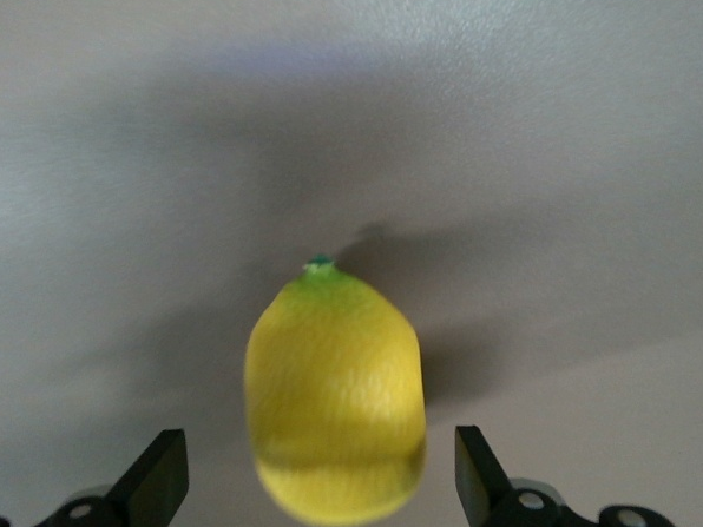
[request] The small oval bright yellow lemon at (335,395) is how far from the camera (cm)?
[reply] 12.9 centimeters.
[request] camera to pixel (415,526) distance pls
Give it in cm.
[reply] 22.1 centimeters.
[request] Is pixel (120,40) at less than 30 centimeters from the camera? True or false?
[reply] True.
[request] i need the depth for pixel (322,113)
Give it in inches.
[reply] 5.8 inches.
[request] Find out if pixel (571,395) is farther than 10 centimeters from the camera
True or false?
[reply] True.
